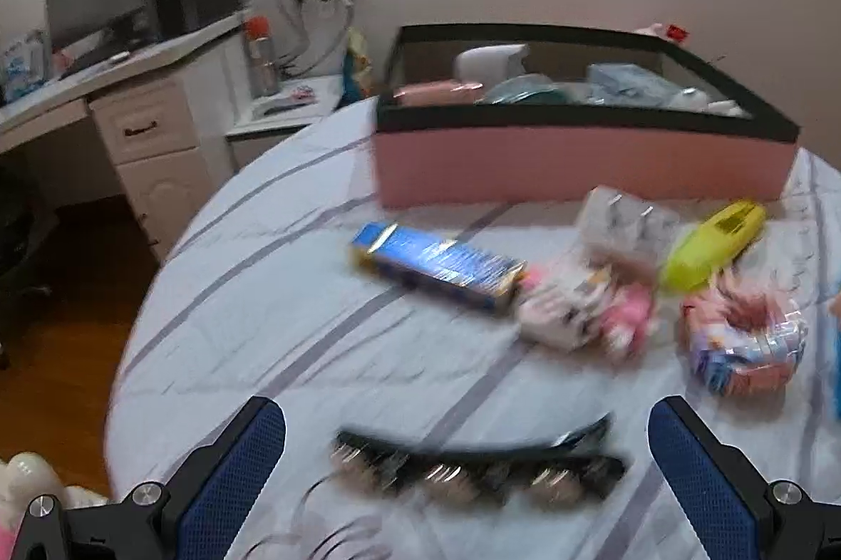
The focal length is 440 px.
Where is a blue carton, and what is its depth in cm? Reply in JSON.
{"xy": [435, 268], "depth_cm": 18.5}
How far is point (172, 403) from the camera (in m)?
0.142
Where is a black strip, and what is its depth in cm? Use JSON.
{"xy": [481, 471], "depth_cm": 12.2}
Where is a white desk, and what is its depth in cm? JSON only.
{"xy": [139, 125], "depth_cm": 82.1}
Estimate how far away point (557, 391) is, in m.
0.153
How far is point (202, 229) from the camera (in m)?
0.230
